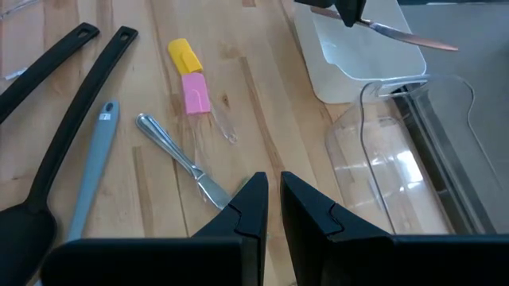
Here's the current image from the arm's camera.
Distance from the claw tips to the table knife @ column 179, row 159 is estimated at 226 mm.
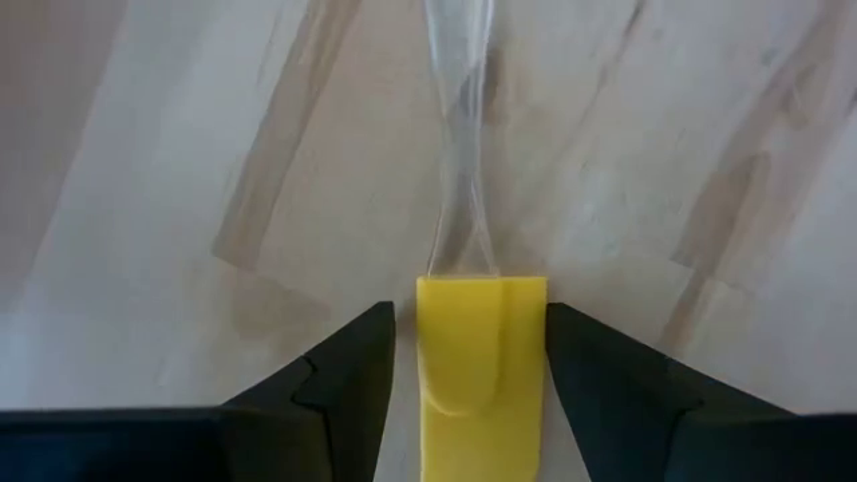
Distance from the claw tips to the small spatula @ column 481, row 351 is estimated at 15 mm.
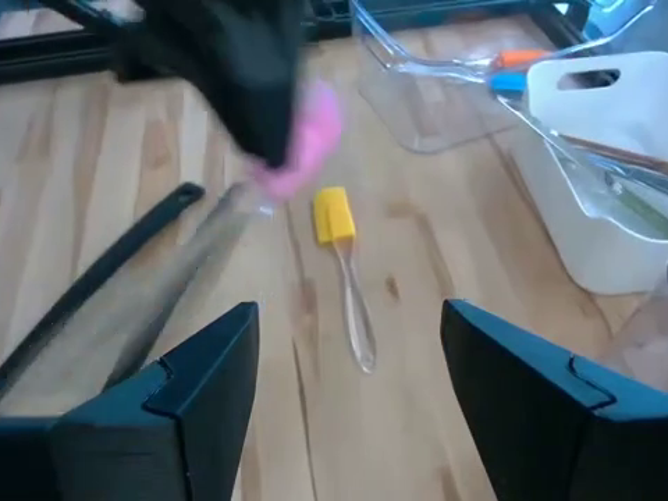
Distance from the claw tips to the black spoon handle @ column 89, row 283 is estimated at 306 mm.
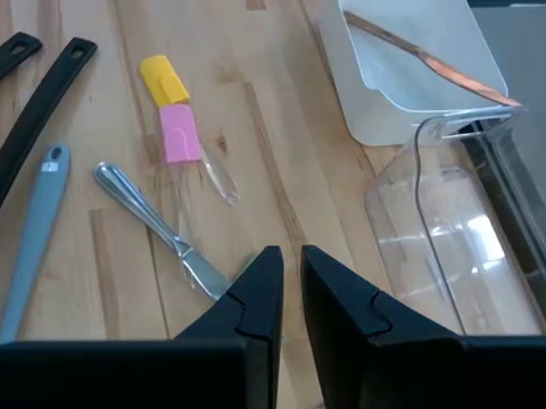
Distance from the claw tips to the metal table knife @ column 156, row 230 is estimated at 226 mm.
